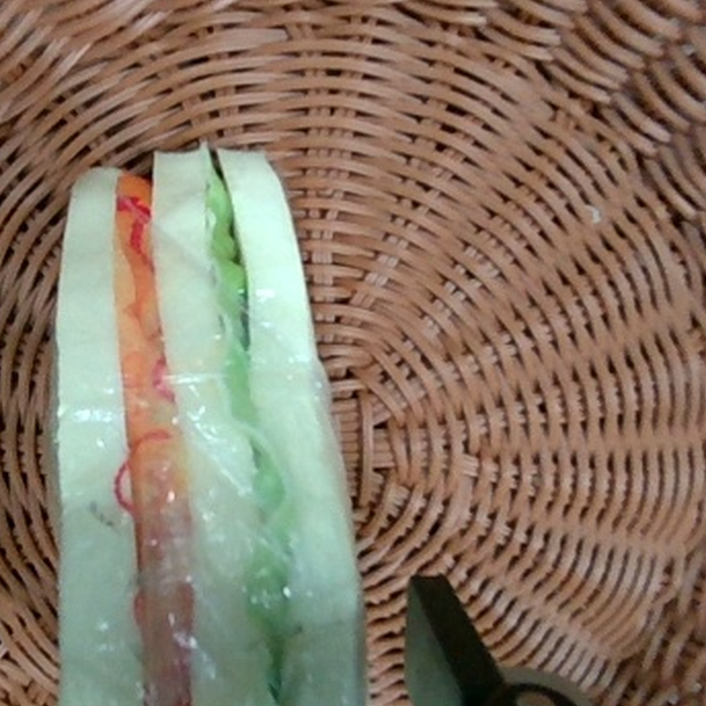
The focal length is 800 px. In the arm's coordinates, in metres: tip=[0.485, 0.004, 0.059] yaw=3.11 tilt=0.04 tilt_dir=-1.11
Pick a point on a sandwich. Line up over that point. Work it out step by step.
Sandwich: at (193, 510)
Where the gripper would land: (178, 587)
Gap right in the picture ≈ 0.006 m
Gap up in the picture ≈ 0.028 m
Picture right, in the arm's axes = (cos(yaw), sin(yaw)) = (cos(3.11), sin(3.11)) = (-1.000, 0.032)
Picture up, in the arm's axes = (-sin(yaw), cos(yaw)) = (-0.032, -1.000)
Move = gap right * picture right + gap up * picture up = 0.006 * (-1.000, 0.032) + 0.028 * (-0.032, -1.000) = (-0.007, -0.028) m
Target = tip + move = (0.485, 0.004) + (-0.007, -0.028) = (0.478, -0.024) m
Distance to move = sqrt((-0.007)^2 + (-0.028)^2) = 0.029 m
Lined up to begin with (within 0.02 m)? 0.029 >= 0.02, so no
